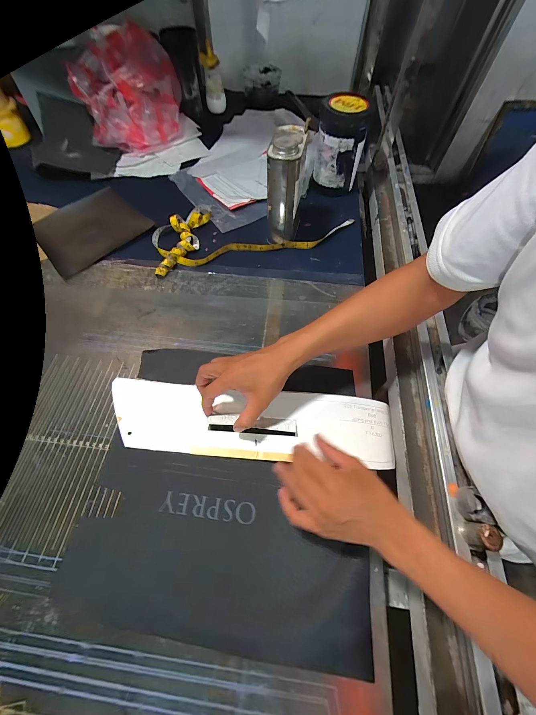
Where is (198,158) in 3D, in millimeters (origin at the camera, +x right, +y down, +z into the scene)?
(-186, -536, 703)

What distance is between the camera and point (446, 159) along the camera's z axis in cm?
194.8

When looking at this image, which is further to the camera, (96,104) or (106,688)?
(96,104)

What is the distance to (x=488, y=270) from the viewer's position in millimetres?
265

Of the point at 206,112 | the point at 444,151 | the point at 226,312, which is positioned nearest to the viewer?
the point at 226,312

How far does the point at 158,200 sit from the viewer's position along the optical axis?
0.647 metres

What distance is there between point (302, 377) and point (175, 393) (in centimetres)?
20.5

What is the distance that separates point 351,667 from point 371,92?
1.657m

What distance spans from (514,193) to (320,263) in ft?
1.149

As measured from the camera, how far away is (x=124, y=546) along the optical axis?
329mm

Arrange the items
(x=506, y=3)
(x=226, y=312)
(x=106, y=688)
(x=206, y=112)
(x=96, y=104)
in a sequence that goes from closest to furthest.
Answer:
1. (x=106, y=688)
2. (x=226, y=312)
3. (x=96, y=104)
4. (x=206, y=112)
5. (x=506, y=3)

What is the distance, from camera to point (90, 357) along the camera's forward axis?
451 millimetres

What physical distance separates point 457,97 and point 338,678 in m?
2.918

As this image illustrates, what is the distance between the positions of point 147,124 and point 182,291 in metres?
0.503

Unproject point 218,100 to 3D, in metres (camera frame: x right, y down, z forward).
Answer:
(-0.155, -0.797, 0.809)

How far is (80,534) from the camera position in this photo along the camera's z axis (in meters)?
0.333

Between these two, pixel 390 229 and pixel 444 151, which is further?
pixel 444 151

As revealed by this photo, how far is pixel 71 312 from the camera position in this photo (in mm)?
493

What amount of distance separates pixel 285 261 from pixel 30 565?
61.3cm

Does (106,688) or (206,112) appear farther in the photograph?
(206,112)

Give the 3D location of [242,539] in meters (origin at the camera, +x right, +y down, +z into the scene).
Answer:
(-0.032, 0.232, 0.333)

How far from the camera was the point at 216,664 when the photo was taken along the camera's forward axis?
0.918 ft

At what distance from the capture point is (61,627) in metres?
0.294
